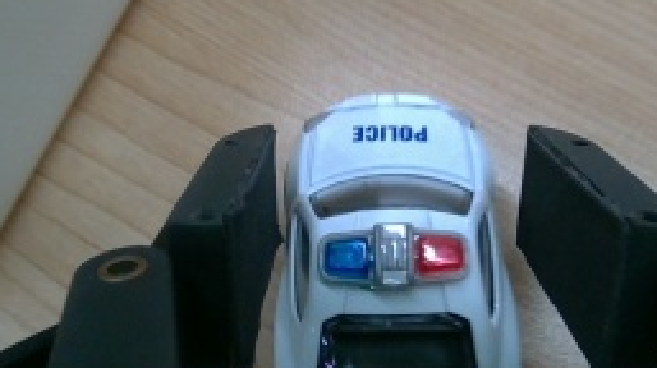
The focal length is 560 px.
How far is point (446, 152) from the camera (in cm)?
8.6
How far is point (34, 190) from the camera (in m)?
0.129
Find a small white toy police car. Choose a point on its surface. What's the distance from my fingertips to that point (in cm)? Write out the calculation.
Where the fingertips would meet: pixel (395, 169), depth ≈ 11.2 cm
Small white toy police car: pixel (394, 323), depth ≈ 7.6 cm
Ahead = object depth - fingertip depth = 7.6 - 11.2 = -3.6 cm
Right of the fingertips ≈ -0.3 cm
Down from the fingertips ≈ 1.9 cm
Distance = sqrt(ahead^2 + right^2 + down^2) = sqrt((-3.6)^2 + (-0.3)^2 + 1.9^2) = 4.1 cm
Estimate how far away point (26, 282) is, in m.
0.122
